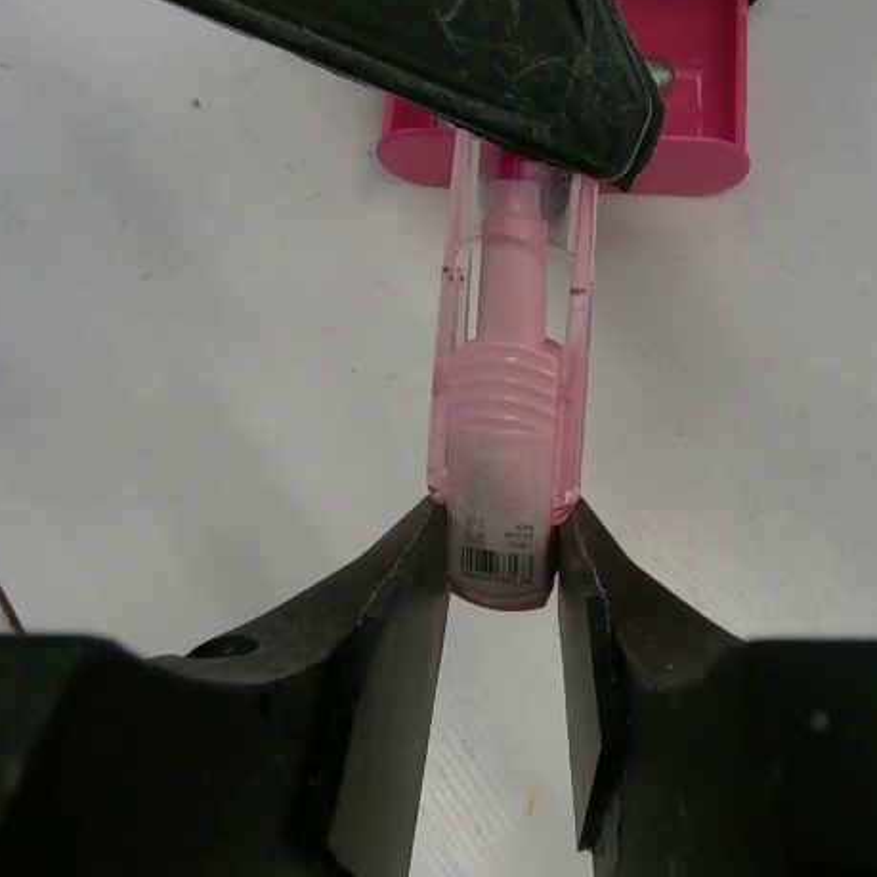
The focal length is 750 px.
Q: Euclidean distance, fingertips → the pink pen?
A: I estimate 2.7 cm.
